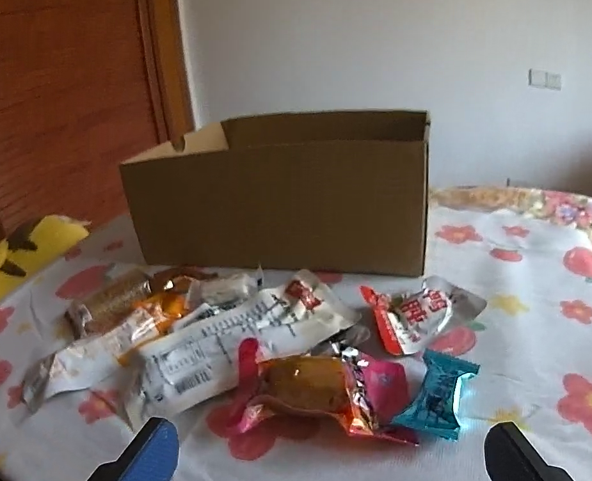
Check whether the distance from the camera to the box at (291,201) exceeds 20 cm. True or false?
true
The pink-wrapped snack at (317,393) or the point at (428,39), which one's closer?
the pink-wrapped snack at (317,393)
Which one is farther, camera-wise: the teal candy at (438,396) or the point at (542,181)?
the point at (542,181)
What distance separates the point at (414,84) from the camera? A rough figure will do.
181 cm
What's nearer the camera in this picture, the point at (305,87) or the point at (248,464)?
the point at (248,464)
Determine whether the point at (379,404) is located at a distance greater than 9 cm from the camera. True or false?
true
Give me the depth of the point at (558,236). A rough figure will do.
38 cm
